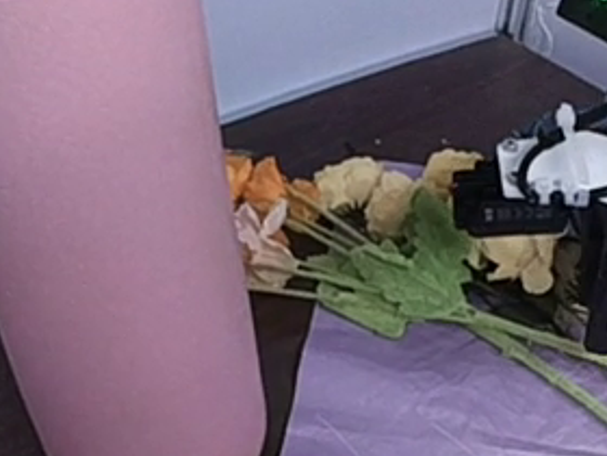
distance the surface at (547, 42) to the surface at (389, 235):
45.6 cm
true distance the surface at (189, 144) to the surface at (22, 209):
6.0 cm
distance from camera to the surface at (22, 209):
22.8 cm
camera depth of the surface at (389, 235):
49.6 cm
closest between the surface at (48, 252) and the surface at (233, 300):
the surface at (48, 252)
